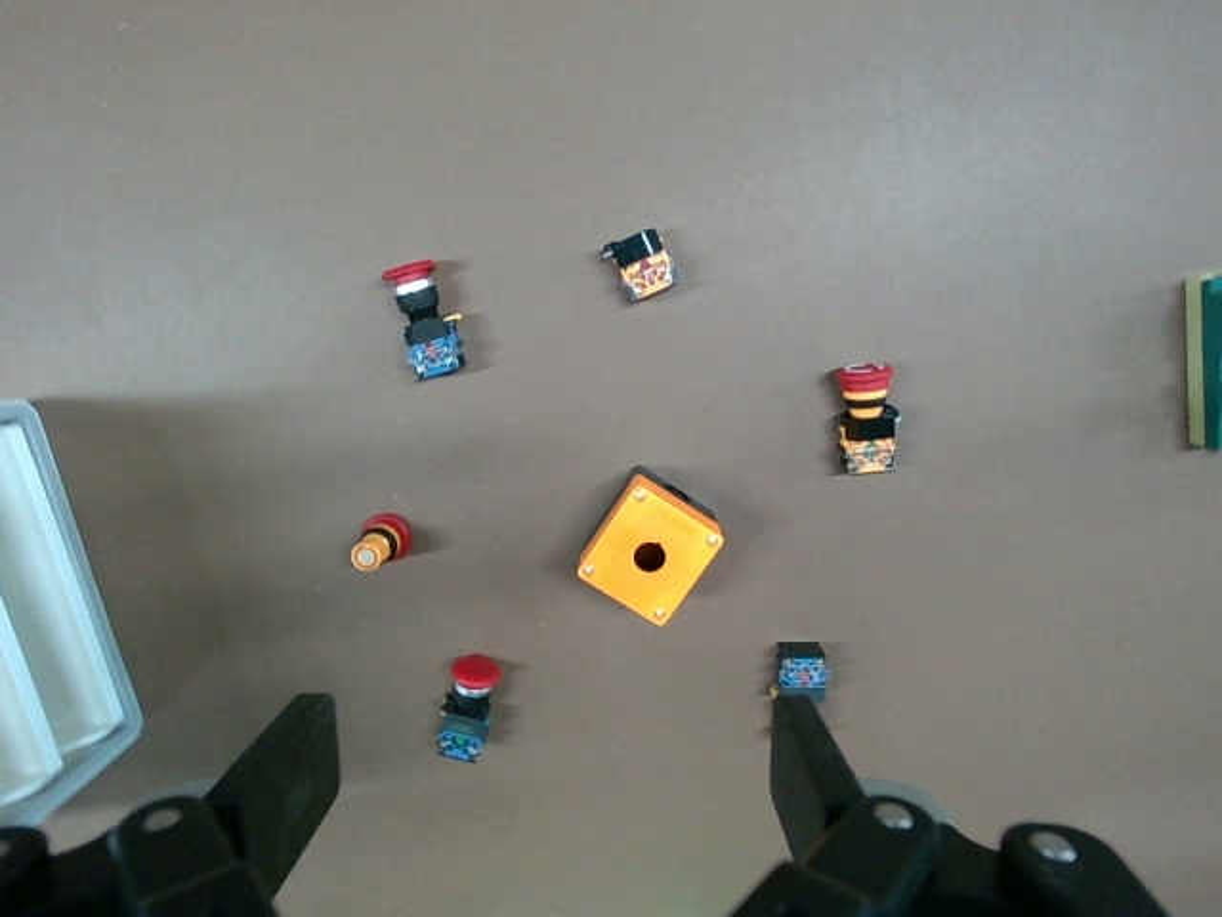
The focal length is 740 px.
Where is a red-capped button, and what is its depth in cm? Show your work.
Location: (478, 673)
Edges: (451, 672), (501, 672)
Span in the image = 501 − 451 = 50 px
True span ≈ 3.8 cm
Depth = focal length × true span ÷ span in the image = 740 × 3.8 ÷ 50 = 56.2 cm
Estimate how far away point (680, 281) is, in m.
0.52
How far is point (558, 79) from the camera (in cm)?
49.3
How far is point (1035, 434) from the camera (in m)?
0.54
